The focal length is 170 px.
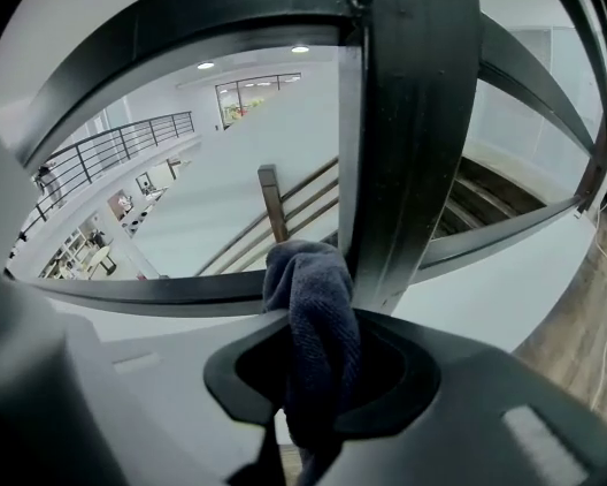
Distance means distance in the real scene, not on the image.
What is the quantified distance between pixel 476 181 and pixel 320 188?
1471mm

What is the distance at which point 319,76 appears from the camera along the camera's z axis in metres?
1.00

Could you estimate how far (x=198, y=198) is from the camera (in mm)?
1647

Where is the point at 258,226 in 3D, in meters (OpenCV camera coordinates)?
(-0.494, -0.176, 1.877)

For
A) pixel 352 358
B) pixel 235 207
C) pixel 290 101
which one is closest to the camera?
pixel 352 358

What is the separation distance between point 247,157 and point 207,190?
1.801 ft

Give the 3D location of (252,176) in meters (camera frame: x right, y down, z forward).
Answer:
(-0.485, -0.601, 1.533)

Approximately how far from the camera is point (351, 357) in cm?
7.8

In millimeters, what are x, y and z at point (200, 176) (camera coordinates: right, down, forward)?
(-999, -604, 1502)

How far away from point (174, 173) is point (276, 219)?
28.925ft

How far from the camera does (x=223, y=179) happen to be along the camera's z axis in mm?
1535

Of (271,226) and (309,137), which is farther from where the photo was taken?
(271,226)

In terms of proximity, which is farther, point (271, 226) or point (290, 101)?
point (271, 226)

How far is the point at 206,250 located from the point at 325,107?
6.750 feet

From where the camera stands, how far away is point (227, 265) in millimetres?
2255

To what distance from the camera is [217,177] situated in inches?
59.93

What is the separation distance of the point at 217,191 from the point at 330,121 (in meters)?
1.24

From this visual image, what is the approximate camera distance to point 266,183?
146.9 cm

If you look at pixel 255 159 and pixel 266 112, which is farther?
pixel 255 159

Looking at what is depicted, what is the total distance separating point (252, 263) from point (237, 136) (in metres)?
1.49

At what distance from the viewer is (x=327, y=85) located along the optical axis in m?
1.04

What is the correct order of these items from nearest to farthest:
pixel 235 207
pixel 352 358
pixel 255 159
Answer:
1. pixel 352 358
2. pixel 255 159
3. pixel 235 207

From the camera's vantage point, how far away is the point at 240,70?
4442 mm
